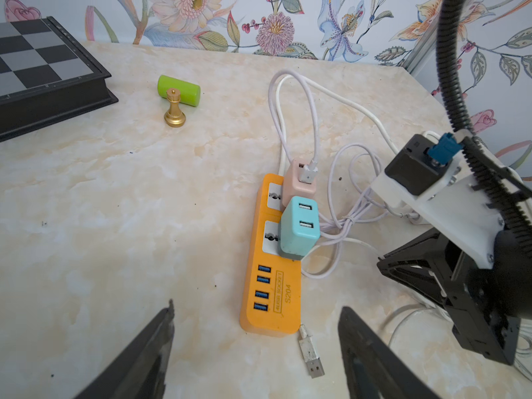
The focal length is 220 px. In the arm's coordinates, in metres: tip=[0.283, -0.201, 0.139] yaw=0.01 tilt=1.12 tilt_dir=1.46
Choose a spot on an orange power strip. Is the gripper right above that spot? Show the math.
Orange power strip: at (270, 308)
Going straight down, the gripper lands at: (223, 346)
Offset right in the image: about 0.034 m
Offset up in the image: about 0.024 m
Image right, in the arm's axes = (cos(yaw), sin(yaw)) = (cos(0.01), sin(0.01)) = (1.000, 0.010)
Image up, in the arm's axes = (-sin(yaw), cos(yaw)) = (-0.010, 1.000)
Move = offset right * image right + offset up * image up = 0.034 * (1.000, 0.010) + 0.024 * (-0.010, 1.000) = (0.034, 0.024) m
Goal = tip + move = (0.283, -0.201) + (0.034, 0.024) = (0.317, -0.177) m
Distance to move = sqrt(0.034^2 + 0.024^2) = 0.042 m
Lined up (within 0.02 m)? 0.042 >= 0.02, so no
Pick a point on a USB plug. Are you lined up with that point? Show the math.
USB plug: at (312, 360)
Going straight down, the gripper lands at: (223, 346)
Offset right in the image: about 0.083 m
Offset up in the image: about -0.010 m
Image right, in the arm's axes = (cos(yaw), sin(yaw)) = (cos(0.01), sin(0.01)) = (1.000, 0.010)
Image up, in the arm's axes = (-sin(yaw), cos(yaw)) = (-0.010, 1.000)
Move = offset right * image right + offset up * image up = 0.083 * (1.000, 0.010) + (-0.010) * (-0.010, 1.000) = (0.083, -0.009) m
Goal = tip + move = (0.283, -0.201) + (0.083, -0.009) = (0.366, -0.210) m
Distance to move = sqrt(0.083^2 + (-0.009)^2) = 0.083 m
Lined up (within 0.02 m)? 0.083 >= 0.02, so no
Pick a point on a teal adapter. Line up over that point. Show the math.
Teal adapter: at (299, 230)
Going straight down, the gripper lands at: (223, 346)
Offset right in the image: about 0.047 m
Offset up in the image: about 0.071 m
Image right, in the arm's axes = (cos(yaw), sin(yaw)) = (cos(0.01), sin(0.01)) = (1.000, 0.010)
Image up, in the arm's axes = (-sin(yaw), cos(yaw)) = (-0.010, 1.000)
Move = offset right * image right + offset up * image up = 0.047 * (1.000, 0.010) + 0.071 * (-0.010, 1.000) = (0.046, 0.071) m
Goal = tip + move = (0.283, -0.201) + (0.046, 0.071) = (0.329, -0.130) m
Distance to move = sqrt(0.046^2 + 0.071^2) = 0.085 m
Already lined up (within 0.02 m)? 0.085 >= 0.02, so no
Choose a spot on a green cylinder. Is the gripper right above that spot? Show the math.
Green cylinder: at (191, 90)
Going straight down, the gripper lands at: (223, 346)
Offset right in the image: about -0.077 m
Offset up in the image: about 0.299 m
Image right, in the arm's axes = (cos(yaw), sin(yaw)) = (cos(0.01), sin(0.01)) = (1.000, 0.010)
Image up, in the arm's axes = (-sin(yaw), cos(yaw)) = (-0.010, 1.000)
Move = offset right * image right + offset up * image up = -0.077 * (1.000, 0.010) + 0.299 * (-0.010, 1.000) = (-0.080, 0.298) m
Goal = tip + move = (0.283, -0.201) + (-0.080, 0.298) = (0.203, 0.097) m
Distance to move = sqrt((-0.080)^2 + 0.298^2) = 0.309 m
Lined up (within 0.02 m)? 0.309 >= 0.02, so no
